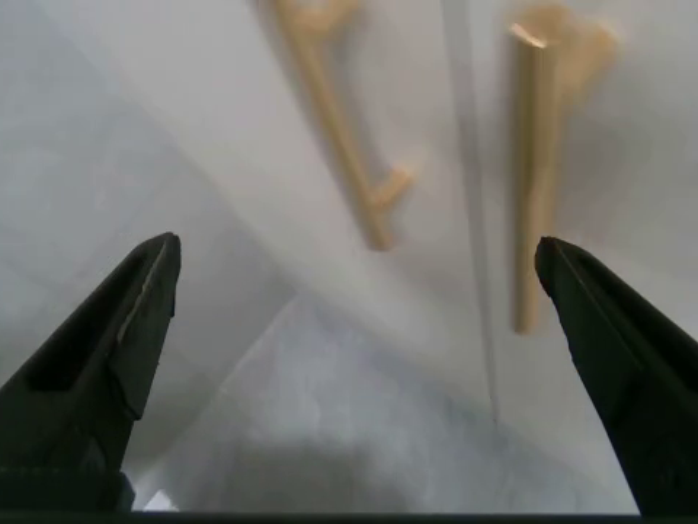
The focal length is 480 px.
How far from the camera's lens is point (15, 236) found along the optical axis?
0.469 m

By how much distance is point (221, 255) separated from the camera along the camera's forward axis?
0.699 m

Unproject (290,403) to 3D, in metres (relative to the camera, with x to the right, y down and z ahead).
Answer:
(-0.103, 0.248, 0.835)

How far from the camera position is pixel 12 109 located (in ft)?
1.357

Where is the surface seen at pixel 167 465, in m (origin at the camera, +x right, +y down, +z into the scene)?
(-0.335, 0.376, 0.872)

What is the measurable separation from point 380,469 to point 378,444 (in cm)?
3.6

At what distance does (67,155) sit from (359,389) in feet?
1.822

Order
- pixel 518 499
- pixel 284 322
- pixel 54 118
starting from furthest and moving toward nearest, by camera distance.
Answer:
pixel 284 322
pixel 518 499
pixel 54 118

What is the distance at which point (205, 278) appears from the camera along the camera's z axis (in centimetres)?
70.0

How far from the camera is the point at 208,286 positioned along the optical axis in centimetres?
71.4

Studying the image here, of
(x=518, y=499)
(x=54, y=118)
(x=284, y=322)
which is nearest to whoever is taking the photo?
(x=54, y=118)

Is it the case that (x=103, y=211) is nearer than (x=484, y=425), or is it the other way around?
(x=103, y=211)

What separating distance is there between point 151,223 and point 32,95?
199 mm

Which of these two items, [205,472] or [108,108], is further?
[205,472]

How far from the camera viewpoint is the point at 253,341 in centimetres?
86.0

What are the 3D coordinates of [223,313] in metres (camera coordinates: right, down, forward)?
(-0.204, 0.084, 0.771)

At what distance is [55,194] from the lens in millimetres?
478

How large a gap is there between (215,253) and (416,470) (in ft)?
1.439

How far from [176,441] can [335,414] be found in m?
0.312

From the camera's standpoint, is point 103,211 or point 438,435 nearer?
point 103,211

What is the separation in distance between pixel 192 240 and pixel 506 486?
0.553 meters

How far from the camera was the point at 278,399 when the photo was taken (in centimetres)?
84.6

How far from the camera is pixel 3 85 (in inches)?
15.75
